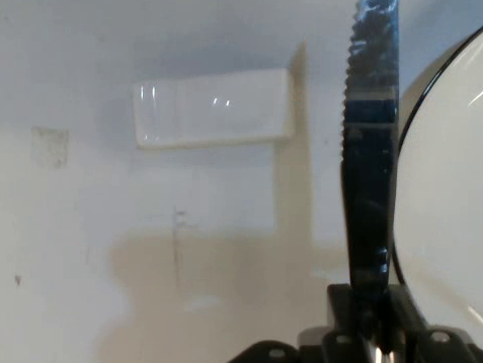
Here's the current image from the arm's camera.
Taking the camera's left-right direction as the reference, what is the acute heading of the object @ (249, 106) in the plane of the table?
5 deg
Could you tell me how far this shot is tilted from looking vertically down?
9 deg
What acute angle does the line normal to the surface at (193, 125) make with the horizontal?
88 deg
